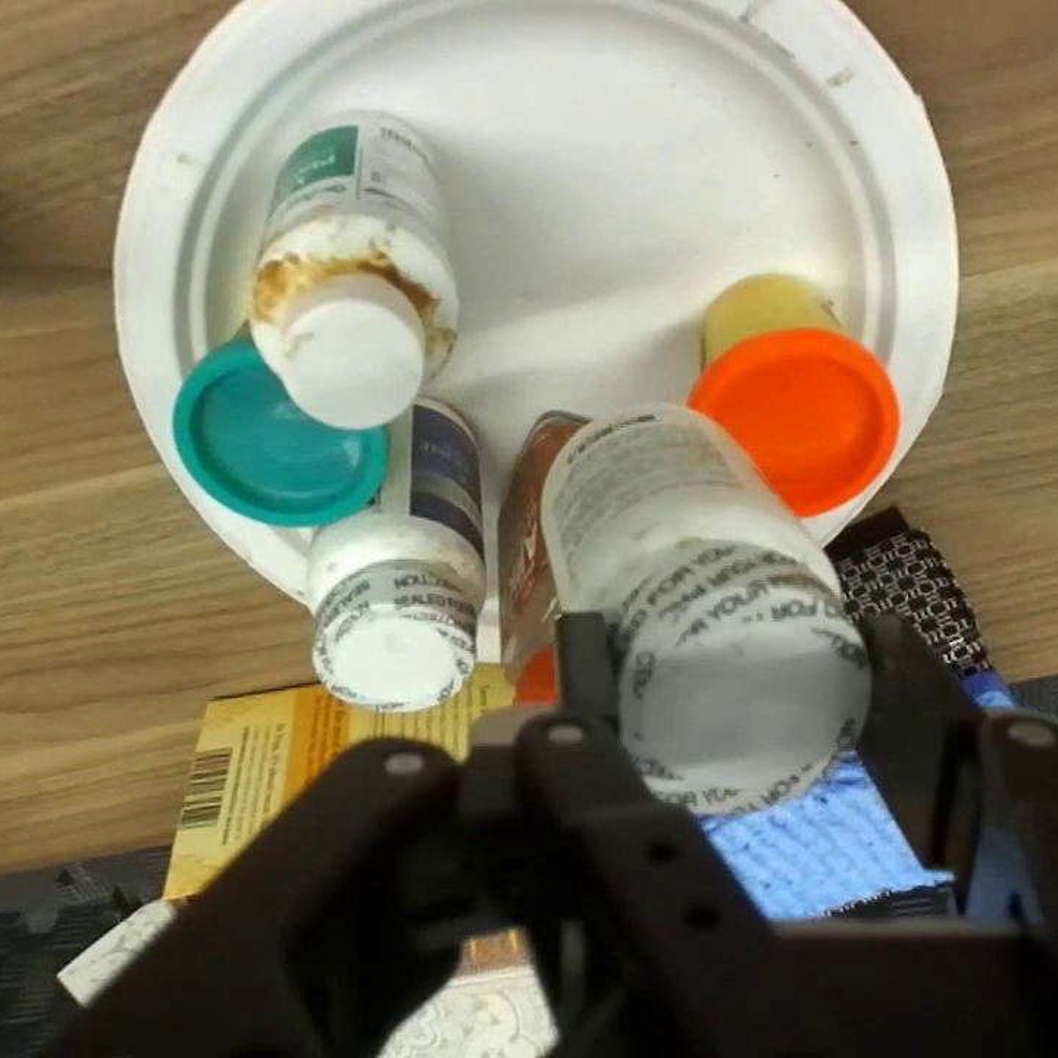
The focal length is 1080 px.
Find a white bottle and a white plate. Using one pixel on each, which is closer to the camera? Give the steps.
White bottle: at (354, 276), depth ≈ 20.2 cm
White plate: at (682, 141), depth ≈ 27.2 cm
Comparison: 20.2 < 27.2
Closer: white bottle
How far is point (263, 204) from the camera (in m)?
0.272
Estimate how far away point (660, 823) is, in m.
0.101
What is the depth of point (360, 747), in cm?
12.0
